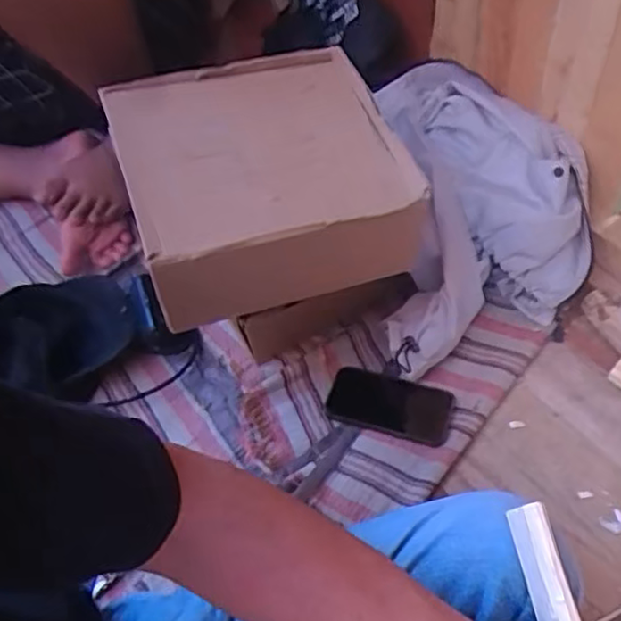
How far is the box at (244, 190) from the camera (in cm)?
68.9
